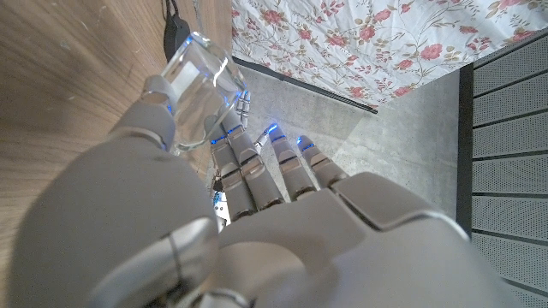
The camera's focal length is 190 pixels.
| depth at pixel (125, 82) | 20.8 cm. |
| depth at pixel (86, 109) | 16.7 cm. |
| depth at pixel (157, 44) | 25.1 cm. |
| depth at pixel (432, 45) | 62.3 cm. |
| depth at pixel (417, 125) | 124.1 cm. |
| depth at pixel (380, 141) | 116.7 cm. |
